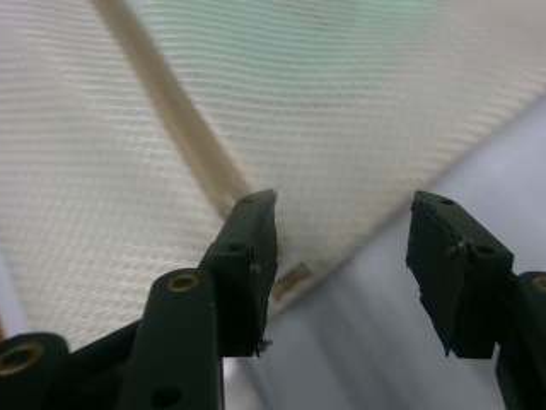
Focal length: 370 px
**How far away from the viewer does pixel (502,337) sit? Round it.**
7 centimetres

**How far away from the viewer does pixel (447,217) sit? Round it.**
8 centimetres

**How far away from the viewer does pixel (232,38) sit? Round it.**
17 centimetres

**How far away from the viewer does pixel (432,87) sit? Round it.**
15 centimetres

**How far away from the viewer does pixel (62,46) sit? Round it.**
18 centimetres

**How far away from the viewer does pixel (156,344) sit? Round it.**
6 centimetres

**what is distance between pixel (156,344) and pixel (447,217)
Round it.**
7 centimetres

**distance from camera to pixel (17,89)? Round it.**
18 centimetres

